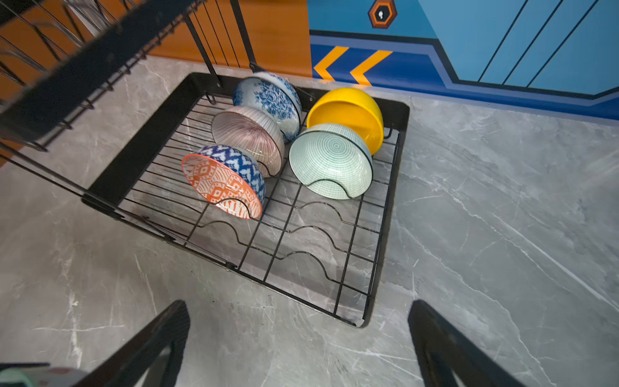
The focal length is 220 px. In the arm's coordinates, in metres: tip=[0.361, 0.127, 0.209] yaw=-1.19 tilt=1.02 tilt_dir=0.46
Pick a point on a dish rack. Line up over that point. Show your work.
Dish rack: at (137, 147)
Where the gripper would land: (321, 321)
Error right in the picture: about -0.299 m
Error up in the picture: about 0.244 m
Picture right, in the arm's axes = (cos(yaw), sin(yaw)) = (cos(-1.19), sin(-1.19)) = (0.372, -0.928)
Picture up, in the arm's axes = (-sin(yaw), cos(yaw)) = (0.928, 0.372)
Move = error right * picture right + error up * picture up = -0.299 * (0.372, -0.928) + 0.244 * (0.928, 0.372) = (0.115, 0.368) m
New position = tip + move = (0.361, 0.127) + (0.115, 0.368) = (0.476, 0.495) m
Length of the move = sqrt(0.115^2 + 0.368^2) = 0.386 m
Lined up before the move (within 0.02 m)? 0.386 >= 0.02, so no
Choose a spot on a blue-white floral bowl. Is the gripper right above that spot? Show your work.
Blue-white floral bowl: at (268, 97)
Where the gripper would land: (321, 321)
Error right in the picture: about -0.072 m
Error up in the picture: about 0.320 m
Picture right, in the arm's axes = (cos(yaw), sin(yaw)) = (cos(-1.19), sin(-1.19)) = (0.372, -0.928)
Picture up, in the arm's axes = (-sin(yaw), cos(yaw)) = (0.928, 0.372)
Move = error right * picture right + error up * picture up = -0.072 * (0.372, -0.928) + 0.320 * (0.928, 0.372) = (0.270, 0.186) m
New position = tip + move = (0.361, 0.127) + (0.270, 0.186) = (0.631, 0.313) m
Length of the move = sqrt(0.270^2 + 0.186^2) = 0.328 m
Lined up (within 0.02 m)? 0.328 >= 0.02, so no
